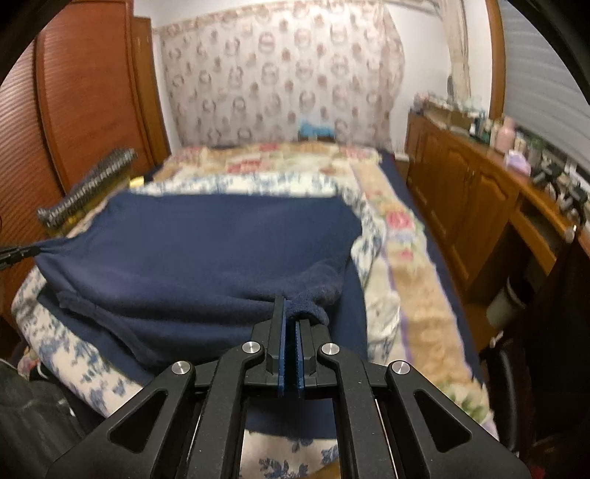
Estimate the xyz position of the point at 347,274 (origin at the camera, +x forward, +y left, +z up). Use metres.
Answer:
(0.236, -0.063, -0.032)

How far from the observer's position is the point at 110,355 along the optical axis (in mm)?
154

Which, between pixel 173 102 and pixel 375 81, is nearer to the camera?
pixel 375 81

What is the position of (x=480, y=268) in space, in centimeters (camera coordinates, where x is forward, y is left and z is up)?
(85.3, -98.2, -12.1)

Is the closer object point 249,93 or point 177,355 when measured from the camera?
point 177,355

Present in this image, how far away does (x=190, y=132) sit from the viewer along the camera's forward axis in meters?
2.039

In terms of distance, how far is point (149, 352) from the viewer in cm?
15.2

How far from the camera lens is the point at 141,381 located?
0.146 metres

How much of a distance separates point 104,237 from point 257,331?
378 millimetres

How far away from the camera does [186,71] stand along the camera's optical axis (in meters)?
1.581

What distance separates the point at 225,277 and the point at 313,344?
152 mm

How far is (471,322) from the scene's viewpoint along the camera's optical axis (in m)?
0.879

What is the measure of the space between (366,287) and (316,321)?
474 millimetres

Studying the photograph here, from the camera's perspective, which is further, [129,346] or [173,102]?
[173,102]

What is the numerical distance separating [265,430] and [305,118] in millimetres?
2192

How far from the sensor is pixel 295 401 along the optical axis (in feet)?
0.473

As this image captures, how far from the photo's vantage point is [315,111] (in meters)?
1.818

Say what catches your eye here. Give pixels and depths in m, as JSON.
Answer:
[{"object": "flowered quilt", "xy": [402, 258], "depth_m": 0.612}]
